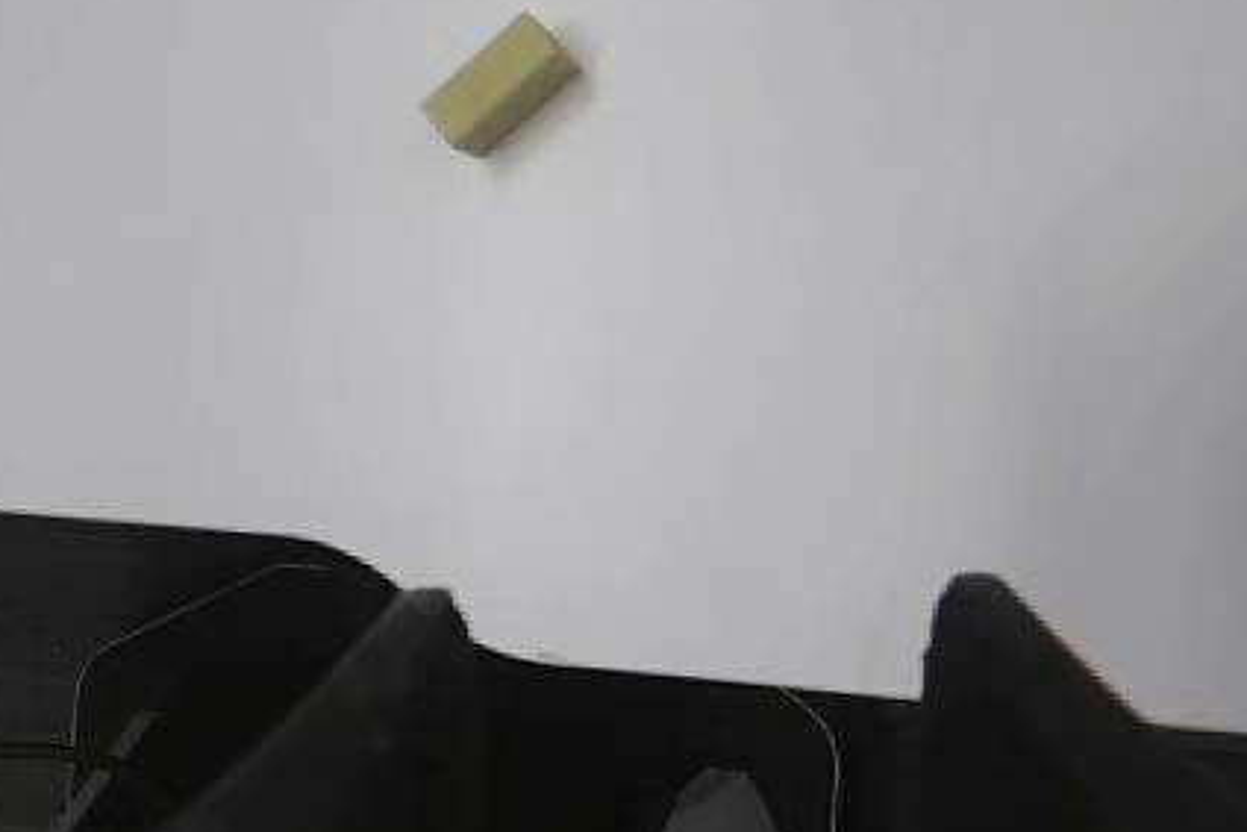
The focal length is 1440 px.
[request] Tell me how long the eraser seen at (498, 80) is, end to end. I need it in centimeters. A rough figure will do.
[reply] 3 centimeters.
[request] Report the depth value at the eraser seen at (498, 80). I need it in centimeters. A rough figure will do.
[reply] 30 centimeters.
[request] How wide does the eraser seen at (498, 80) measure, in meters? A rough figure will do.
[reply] 0.02 meters.
